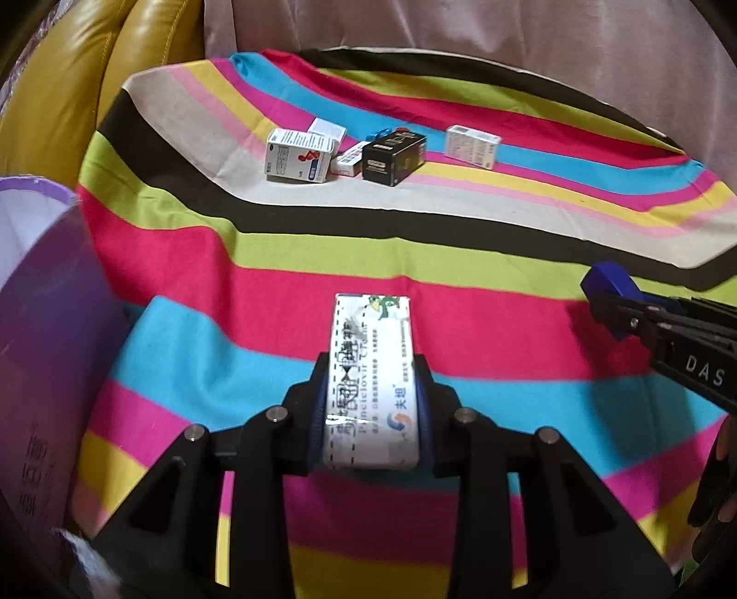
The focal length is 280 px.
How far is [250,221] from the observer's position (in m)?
0.214

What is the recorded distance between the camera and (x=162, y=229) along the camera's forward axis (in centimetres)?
16.7

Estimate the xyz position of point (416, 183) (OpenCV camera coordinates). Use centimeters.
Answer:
(4.5, -11.1, 26.9)

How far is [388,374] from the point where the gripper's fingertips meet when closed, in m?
0.026

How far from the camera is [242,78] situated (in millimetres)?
238

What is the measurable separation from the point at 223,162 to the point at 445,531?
1.004ft

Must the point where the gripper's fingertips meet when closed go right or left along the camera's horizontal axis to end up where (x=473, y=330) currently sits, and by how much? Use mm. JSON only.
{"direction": "right", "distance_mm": 59}

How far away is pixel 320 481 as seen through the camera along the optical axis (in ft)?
0.345

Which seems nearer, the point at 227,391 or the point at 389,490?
the point at 389,490

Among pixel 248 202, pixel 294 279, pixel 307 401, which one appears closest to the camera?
pixel 307 401

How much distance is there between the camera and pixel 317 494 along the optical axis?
101 millimetres

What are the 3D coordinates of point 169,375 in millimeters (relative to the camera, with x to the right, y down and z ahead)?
(-116, 47, 127)

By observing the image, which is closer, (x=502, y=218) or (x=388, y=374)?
(x=388, y=374)

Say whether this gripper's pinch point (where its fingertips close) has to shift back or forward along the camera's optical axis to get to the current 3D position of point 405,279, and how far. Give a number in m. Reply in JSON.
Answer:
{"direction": "forward", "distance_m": 0.047}

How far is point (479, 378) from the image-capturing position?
0.136 m

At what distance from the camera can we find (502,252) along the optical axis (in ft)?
0.646

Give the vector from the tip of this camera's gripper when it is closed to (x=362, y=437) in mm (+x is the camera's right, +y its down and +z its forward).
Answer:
(-3, 16, -40)

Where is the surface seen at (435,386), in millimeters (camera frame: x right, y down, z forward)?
(23, 33, 96)

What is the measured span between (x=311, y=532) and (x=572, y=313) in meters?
0.203

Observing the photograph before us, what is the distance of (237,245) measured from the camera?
19.2 centimetres

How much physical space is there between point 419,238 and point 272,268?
107 millimetres

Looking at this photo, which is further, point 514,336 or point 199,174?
point 199,174

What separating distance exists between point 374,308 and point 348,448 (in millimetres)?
62

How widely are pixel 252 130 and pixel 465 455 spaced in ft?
1.022

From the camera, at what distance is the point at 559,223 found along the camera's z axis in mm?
232

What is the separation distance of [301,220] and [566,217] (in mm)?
263

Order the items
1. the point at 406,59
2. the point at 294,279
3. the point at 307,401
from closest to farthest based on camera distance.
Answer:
1. the point at 307,401
2. the point at 294,279
3. the point at 406,59
